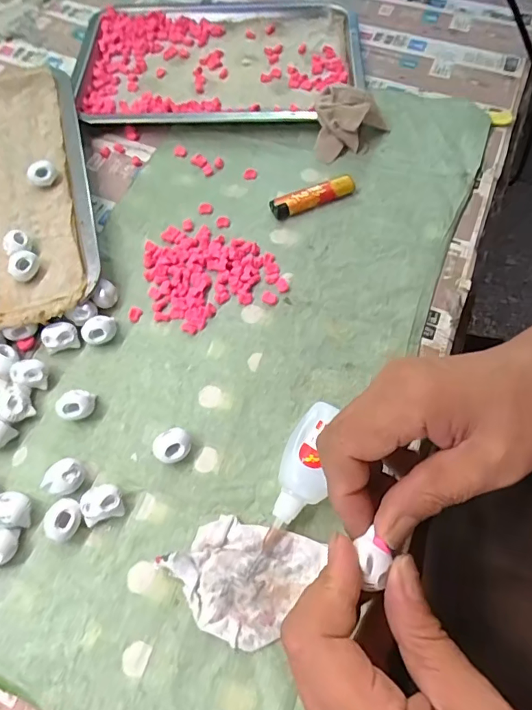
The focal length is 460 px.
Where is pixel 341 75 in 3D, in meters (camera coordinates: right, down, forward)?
(0.080, -0.298, 0.489)

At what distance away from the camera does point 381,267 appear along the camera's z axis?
1.311 feet

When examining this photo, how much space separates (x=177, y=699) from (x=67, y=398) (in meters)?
0.199

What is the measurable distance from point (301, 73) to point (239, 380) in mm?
363

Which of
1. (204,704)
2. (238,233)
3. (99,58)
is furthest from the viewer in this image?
(99,58)

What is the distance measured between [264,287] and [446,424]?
21.6 centimetres

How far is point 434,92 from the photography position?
1.590 feet

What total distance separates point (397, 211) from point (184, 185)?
0.672ft

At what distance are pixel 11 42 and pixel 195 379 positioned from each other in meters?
0.501

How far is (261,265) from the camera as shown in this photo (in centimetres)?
39.9

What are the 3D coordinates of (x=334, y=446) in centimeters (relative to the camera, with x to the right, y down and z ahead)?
(3.3, 4.3, 22.1)

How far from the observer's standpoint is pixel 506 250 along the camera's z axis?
48.97 inches

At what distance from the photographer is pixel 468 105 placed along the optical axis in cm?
46.9

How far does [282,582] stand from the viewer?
0.288 meters

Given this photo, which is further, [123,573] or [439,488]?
[123,573]

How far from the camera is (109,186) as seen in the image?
44.4 centimetres

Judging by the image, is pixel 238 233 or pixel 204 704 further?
pixel 238 233

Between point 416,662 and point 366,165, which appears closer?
point 416,662

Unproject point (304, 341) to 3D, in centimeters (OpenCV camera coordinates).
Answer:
(3.1, -1.1, 36.7)

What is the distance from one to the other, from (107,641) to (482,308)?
115.7cm

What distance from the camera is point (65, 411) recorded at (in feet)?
1.075

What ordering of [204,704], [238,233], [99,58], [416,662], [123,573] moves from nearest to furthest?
[416,662]
[204,704]
[123,573]
[238,233]
[99,58]

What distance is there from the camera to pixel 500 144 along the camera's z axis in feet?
1.515
